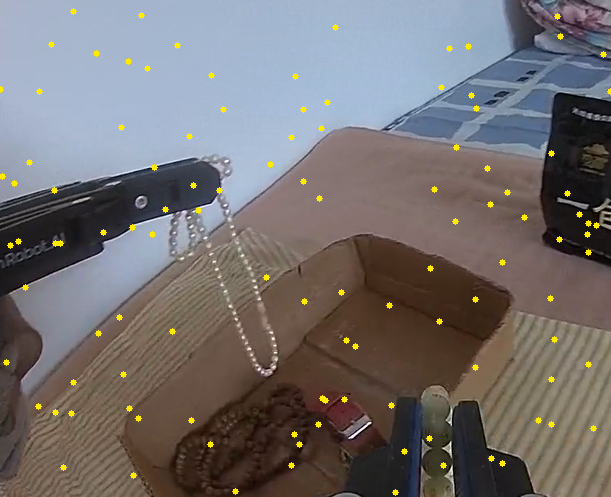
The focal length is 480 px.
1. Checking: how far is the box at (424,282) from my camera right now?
About 0.382 m from the camera.
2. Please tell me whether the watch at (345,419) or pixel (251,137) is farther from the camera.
Looks like pixel (251,137).
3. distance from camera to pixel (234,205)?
That's 0.667 m.
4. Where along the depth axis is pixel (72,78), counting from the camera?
Pixel (72,78) sits about 0.465 m away.
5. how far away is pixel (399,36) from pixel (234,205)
Best guess: 0.428 m.
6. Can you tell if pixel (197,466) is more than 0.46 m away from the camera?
Nope
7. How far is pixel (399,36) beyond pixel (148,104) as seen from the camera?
0.256 m more distance.
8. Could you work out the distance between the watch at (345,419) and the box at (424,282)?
Roughly 0.151 m.
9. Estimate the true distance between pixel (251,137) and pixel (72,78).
Roughly 0.268 m.
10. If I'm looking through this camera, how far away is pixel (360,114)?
Maybe 0.788 m.
